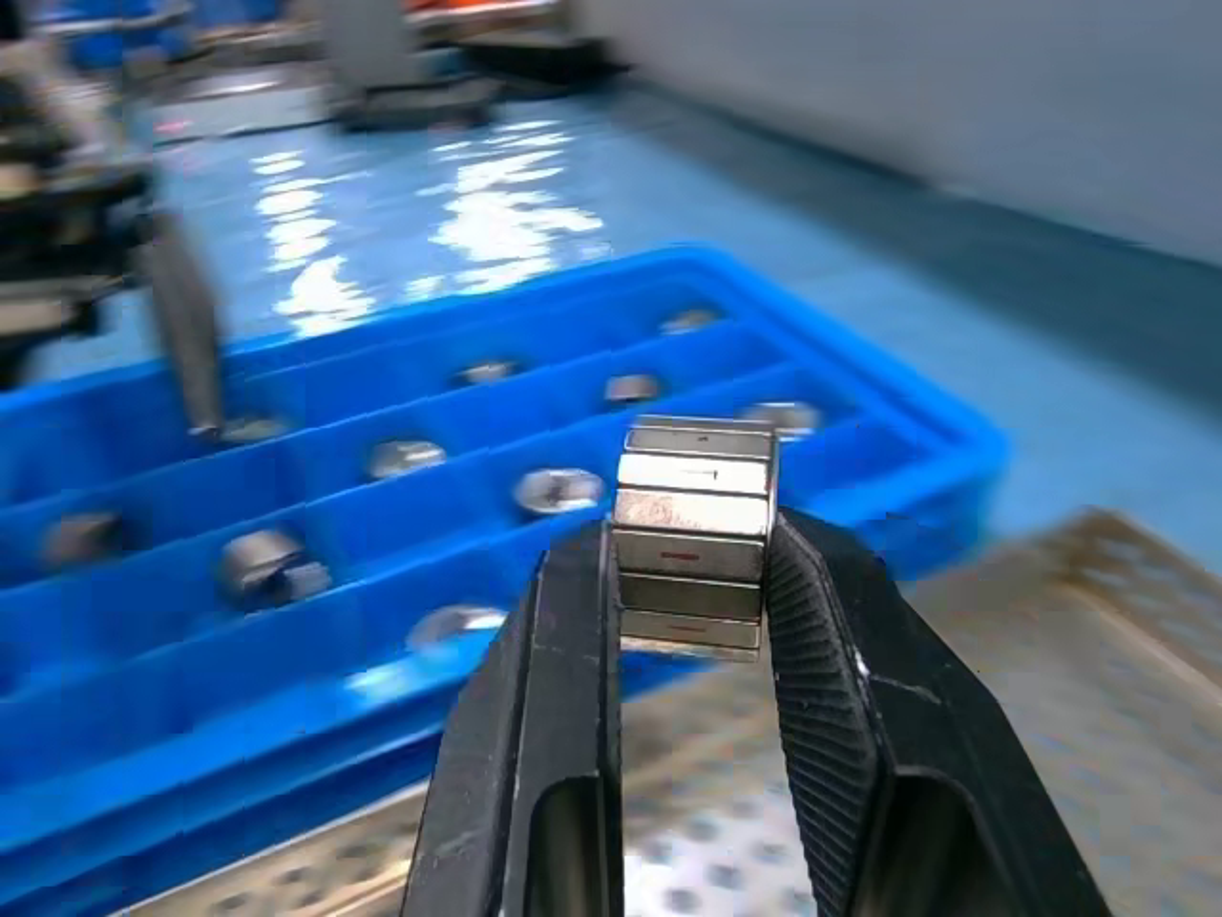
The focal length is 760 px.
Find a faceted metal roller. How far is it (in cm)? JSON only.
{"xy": [694, 514], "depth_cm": 9.5}
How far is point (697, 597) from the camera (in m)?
0.099
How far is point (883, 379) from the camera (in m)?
0.292
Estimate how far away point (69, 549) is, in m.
0.267
